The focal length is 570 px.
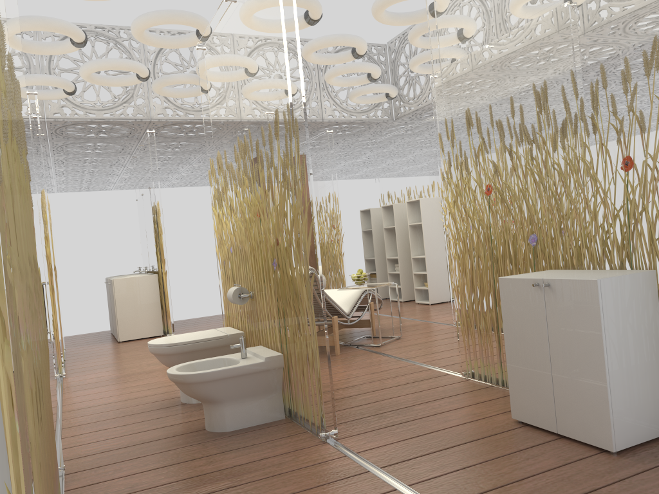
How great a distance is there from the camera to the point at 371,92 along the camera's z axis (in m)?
7.89

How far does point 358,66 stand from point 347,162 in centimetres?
631

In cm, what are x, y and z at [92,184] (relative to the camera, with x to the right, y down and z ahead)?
(-530, -139, 1276)

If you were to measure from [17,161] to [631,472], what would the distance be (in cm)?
237

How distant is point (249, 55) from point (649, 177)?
2.18m

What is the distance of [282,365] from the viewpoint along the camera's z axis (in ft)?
10.6

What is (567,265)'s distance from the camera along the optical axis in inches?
115

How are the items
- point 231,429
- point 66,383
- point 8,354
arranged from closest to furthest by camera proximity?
point 8,354
point 231,429
point 66,383

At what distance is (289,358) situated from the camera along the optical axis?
315 centimetres

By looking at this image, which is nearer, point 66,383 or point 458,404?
point 458,404

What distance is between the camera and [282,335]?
321 cm

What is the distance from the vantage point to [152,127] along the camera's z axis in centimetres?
781

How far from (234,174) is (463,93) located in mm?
1556

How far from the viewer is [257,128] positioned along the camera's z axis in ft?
10.8

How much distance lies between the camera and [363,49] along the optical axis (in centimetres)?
608

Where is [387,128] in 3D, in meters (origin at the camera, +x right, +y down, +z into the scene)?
(0.96, -1.97, 9.48)

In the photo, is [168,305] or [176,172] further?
[176,172]

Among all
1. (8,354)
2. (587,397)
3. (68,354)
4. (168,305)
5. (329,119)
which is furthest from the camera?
(329,119)

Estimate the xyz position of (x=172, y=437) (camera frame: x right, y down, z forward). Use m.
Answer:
(-0.87, 1.05, 3.16)

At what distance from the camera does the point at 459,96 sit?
3570mm

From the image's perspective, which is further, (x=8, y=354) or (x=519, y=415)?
(x=519, y=415)

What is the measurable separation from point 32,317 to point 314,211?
153 cm

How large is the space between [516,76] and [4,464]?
291 centimetres
